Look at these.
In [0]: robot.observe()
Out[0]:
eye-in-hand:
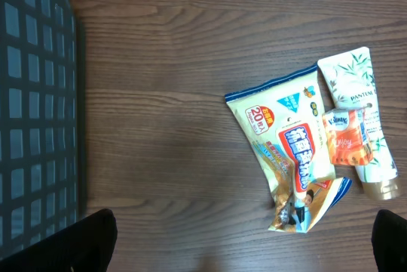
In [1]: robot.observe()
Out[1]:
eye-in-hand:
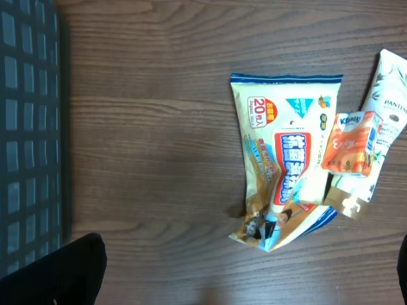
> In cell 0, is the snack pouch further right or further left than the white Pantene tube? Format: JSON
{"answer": "left"}
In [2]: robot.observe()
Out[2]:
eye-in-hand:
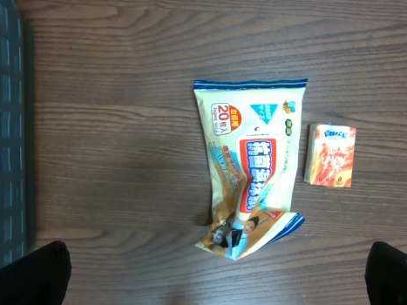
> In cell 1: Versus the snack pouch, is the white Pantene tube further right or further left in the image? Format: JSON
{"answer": "right"}
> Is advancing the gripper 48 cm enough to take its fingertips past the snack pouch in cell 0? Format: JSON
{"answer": true}
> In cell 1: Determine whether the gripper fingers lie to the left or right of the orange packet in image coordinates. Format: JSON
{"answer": "left"}
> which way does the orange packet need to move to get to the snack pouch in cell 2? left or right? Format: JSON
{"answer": "left"}
